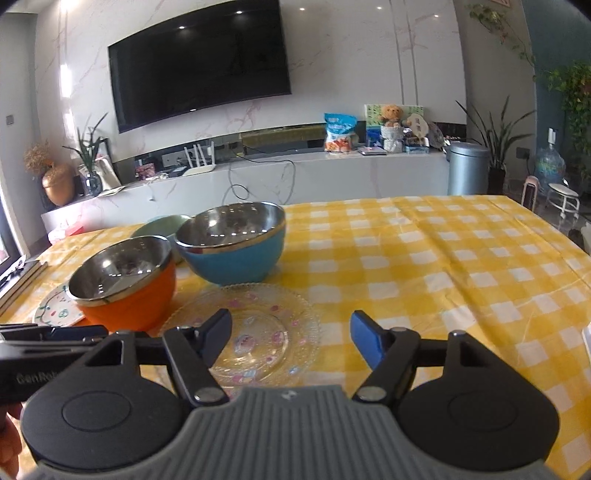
Prompt: Suppose another picture is butted against this photo's right edge. Is the small white plate @ (58, 310) nearer that shared border than the opposite edge?
Response: no

Prompt: Suppose a fan blew on the green bowl @ (165, 225) from the side that faces the centre of the picture. Which way would it get pushed, left or right?
Response: left

